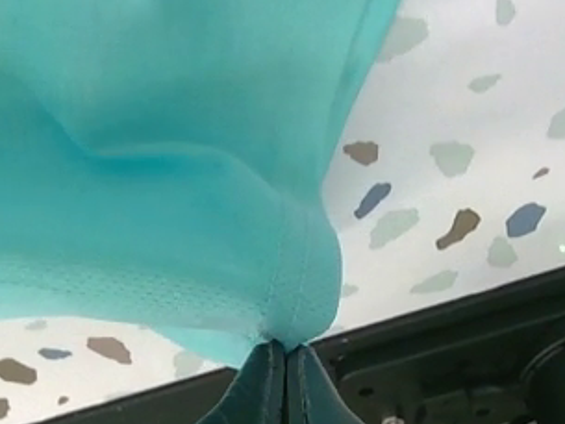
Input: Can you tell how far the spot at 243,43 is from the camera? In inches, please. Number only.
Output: 7
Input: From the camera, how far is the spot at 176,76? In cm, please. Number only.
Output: 19
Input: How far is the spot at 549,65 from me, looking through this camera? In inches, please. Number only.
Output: 8
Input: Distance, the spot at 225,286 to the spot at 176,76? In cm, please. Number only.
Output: 5
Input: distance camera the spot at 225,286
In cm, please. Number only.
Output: 18
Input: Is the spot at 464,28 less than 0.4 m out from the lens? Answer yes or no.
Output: Yes
